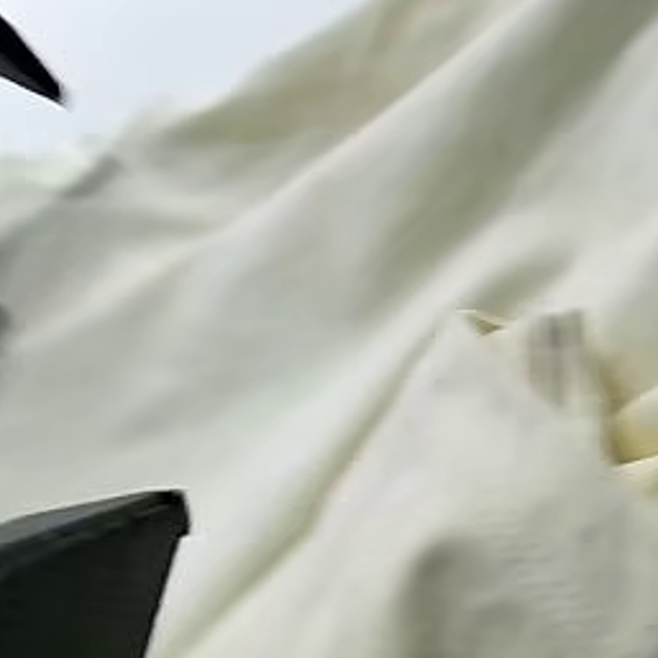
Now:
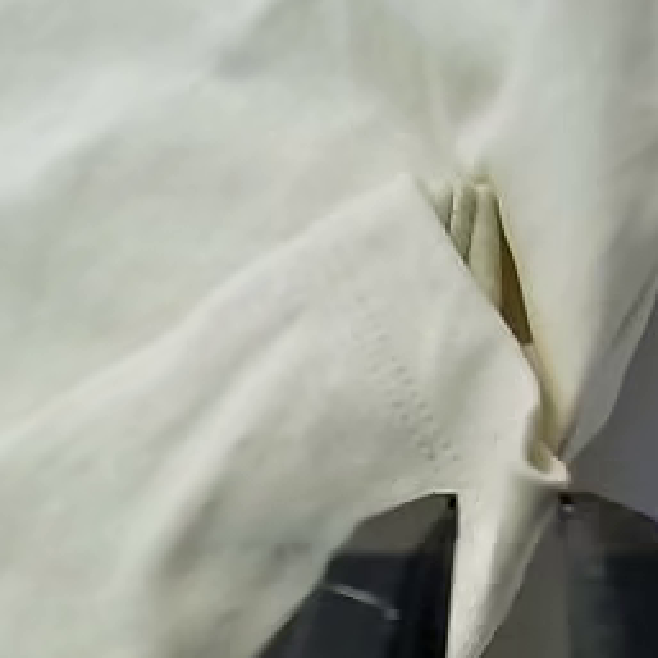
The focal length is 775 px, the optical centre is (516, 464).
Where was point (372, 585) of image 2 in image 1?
on the gripper
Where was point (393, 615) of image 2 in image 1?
on the gripper
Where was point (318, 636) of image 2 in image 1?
on the gripper
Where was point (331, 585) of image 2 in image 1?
on the gripper
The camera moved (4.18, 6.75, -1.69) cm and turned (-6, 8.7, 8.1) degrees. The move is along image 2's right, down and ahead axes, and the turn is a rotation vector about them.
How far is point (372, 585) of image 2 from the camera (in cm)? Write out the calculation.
Match in image 1: it moves with the camera, so can't triangulate
Depth ~ 7.3 cm
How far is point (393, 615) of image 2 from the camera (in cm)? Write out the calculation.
Match in image 1: it moves with the camera, so can't triangulate
Depth ~ 6.9 cm
